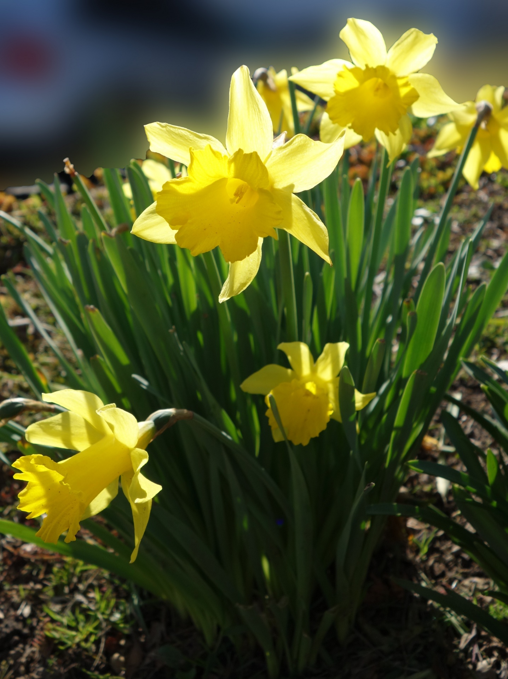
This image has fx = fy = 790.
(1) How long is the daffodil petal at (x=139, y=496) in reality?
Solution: 0.042 m
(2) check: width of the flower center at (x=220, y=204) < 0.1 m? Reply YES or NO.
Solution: YES
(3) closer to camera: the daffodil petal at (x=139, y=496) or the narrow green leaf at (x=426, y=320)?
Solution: The daffodil petal
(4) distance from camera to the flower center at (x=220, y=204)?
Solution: 0.314 m
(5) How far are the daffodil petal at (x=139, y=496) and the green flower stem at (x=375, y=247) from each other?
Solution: 0.217 m
